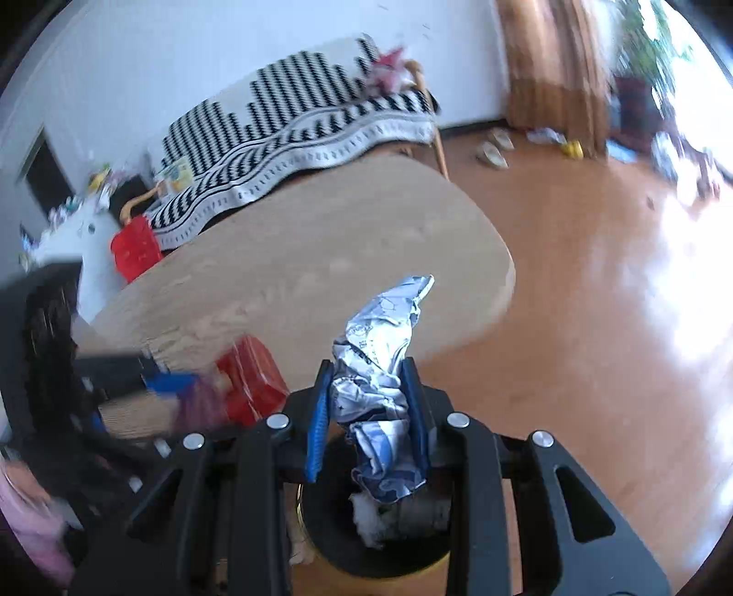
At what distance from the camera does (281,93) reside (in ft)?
4.118

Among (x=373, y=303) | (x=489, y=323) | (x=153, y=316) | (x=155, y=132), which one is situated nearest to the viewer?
(x=373, y=303)

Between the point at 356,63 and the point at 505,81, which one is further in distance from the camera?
the point at 505,81

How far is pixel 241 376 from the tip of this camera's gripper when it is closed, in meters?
0.080

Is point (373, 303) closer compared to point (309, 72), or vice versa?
point (373, 303)

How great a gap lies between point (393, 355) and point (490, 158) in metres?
1.612

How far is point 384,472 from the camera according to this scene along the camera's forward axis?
85mm

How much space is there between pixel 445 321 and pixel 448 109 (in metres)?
2.022

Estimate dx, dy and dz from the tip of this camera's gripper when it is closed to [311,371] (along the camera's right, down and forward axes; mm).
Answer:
(-53, 27, 119)

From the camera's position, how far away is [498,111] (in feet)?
5.387

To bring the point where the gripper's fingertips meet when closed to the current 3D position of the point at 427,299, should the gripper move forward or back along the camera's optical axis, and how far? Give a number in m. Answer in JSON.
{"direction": "forward", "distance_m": 0.134}

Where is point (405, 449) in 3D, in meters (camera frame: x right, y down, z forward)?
(0.013, 0.053, 0.090)

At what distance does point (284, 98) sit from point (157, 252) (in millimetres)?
1098

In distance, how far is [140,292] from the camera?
0.560 m

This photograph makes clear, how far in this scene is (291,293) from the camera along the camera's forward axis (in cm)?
33.3

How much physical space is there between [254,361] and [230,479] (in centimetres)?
9.7

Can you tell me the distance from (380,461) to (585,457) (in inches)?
24.99

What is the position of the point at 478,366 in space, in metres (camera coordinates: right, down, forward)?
(0.273, 0.162, 0.646)

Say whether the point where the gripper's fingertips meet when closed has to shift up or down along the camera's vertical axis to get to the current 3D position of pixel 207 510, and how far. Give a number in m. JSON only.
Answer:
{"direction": "down", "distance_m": 0.018}

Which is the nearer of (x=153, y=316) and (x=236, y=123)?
(x=153, y=316)

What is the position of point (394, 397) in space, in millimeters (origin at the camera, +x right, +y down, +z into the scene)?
(10, 36, 102)

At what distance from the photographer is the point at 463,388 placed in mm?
622

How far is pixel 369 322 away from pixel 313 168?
112.7 centimetres

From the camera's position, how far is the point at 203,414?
5.58 inches

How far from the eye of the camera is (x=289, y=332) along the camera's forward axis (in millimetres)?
290

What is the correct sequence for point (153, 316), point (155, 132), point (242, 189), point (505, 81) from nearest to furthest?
point (153, 316) → point (242, 189) → point (155, 132) → point (505, 81)

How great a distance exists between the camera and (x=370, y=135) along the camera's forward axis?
102.8cm
